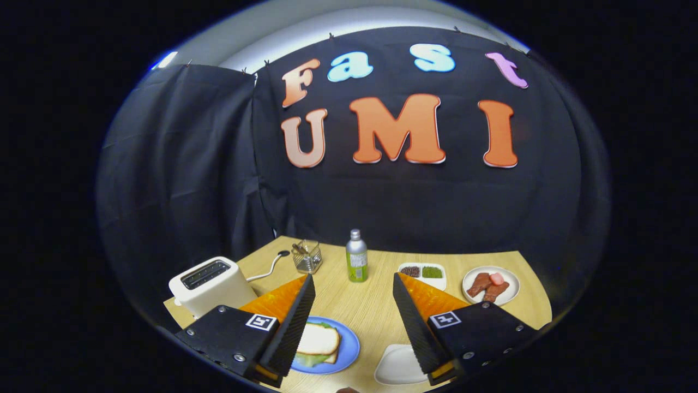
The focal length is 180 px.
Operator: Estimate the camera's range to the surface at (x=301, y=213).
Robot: ~103.8 centimetres
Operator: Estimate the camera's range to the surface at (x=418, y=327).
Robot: ~6.6 centimetres
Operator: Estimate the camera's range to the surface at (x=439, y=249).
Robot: ~70.1 centimetres
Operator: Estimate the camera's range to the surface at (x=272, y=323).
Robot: ~6.1 centimetres
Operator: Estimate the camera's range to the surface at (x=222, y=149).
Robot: ~86.3 centimetres
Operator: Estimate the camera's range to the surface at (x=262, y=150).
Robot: ~103.5 centimetres
